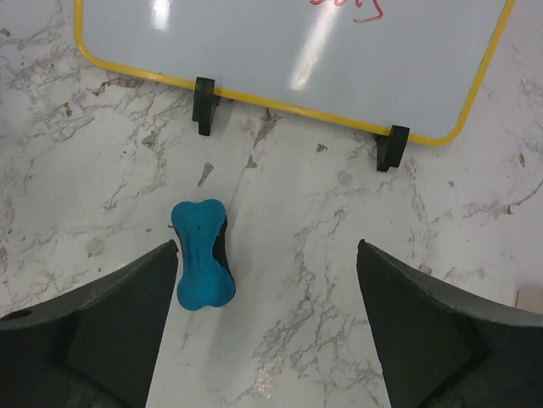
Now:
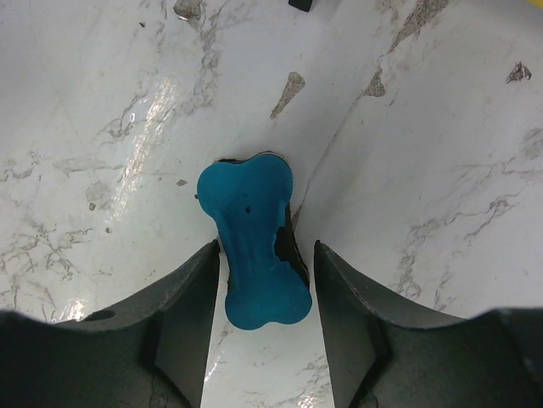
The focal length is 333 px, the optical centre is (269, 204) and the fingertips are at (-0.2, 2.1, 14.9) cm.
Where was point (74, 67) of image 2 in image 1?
[86, 177]
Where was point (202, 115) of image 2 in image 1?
[159, 190]
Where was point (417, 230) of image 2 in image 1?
[298, 236]
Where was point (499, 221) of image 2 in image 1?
[344, 222]
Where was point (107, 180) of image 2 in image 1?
[101, 236]
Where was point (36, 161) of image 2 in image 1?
[55, 231]
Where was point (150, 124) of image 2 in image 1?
[129, 199]
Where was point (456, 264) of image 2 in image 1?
[330, 253]
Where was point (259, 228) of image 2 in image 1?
[204, 238]
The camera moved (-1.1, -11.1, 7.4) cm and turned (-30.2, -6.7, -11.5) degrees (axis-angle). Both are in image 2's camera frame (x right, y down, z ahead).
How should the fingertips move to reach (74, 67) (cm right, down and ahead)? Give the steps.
In image 1: (86, 177)
Lens distortion: small
Corrected for the turn = (86, 177) rotated by (30.2, 6.7, 11.5) degrees = (128, -61)
Disparity in y = -61 - 67 = -128 px
Pixels from centre = -61 - 204 = -265 px
Depth = (focal length * move down - pixels from centre * move ahead) / disparity = (333 * (-11.1) - (-265) * 7.4) / (-128) = (-3696.3 - (-1961)) / (-128) = -1735.3 / (-128) = 13.6 cm
Right of the camera: about -8.1 cm
Down from the camera: about -5.7 cm
Offset = (right, down, depth) - fingertips = (-8.1, -5.7, 13.6) - (-0.2, 2.1, 14.9) = (-7.9, -7.8, -1.3) cm
Between the fingers? no
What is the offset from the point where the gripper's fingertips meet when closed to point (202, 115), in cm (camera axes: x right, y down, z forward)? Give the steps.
In image 1: (159, 190)
Lens distortion: small
Corrected for the turn = (159, 190) rotated by (30.2, 6.7, 11.5) degrees = (210, -27)
Disparity in y = -27 - 115 = -142 px
Pixels from centre = -27 - 204 = -231 px
Depth = (focal length * move down - pixels from centre * move ahead) / disparity = (333 * (-11.1) - (-231) * 7.4) / (-142) = (-3696.3 - (-1709.4)) / (-142) = -1986.9 / (-142) = 14.0 cm
Right of the camera = (x - centre x) * depth / focal length = (202 - 269) * 14.0 / 333 = -2.8 cm
Down from the camera = (y - centre y) * depth / focal length = (115 - 204) * 14.0 / 333 = -3.7 cm
Offset = (right, down, depth) - fingertips = (-2.8, -3.7, 14.0) - (-0.2, 2.1, 14.9) = (-2.6, -5.8, -0.9) cm
Between the fingers? no
